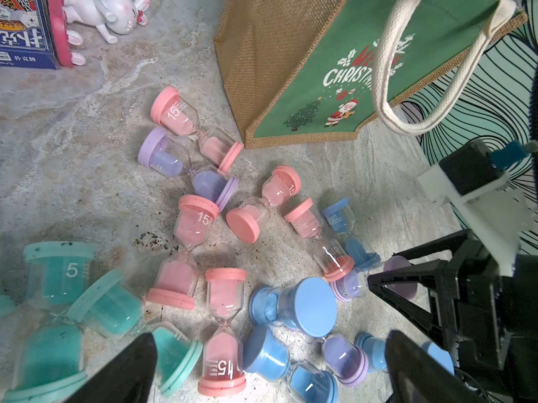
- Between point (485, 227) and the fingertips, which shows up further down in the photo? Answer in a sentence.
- In the photo, the fingertips appear further down.
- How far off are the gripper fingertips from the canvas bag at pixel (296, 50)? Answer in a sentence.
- The distance separating the canvas bag from the fingertips is 0.235 meters.
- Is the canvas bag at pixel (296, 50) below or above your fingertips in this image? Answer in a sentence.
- The canvas bag at pixel (296, 50) appears above the fingertips in the image.
